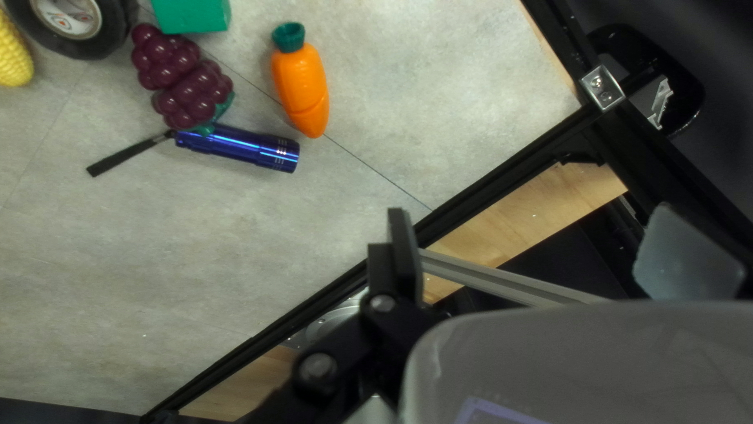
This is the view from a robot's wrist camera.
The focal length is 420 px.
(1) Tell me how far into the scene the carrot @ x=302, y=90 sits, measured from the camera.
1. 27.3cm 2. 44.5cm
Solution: 1. 27.3cm
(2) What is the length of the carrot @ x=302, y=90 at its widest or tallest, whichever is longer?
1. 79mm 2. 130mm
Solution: 1. 79mm
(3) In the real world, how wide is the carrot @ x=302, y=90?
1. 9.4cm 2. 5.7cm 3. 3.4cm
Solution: 3. 3.4cm
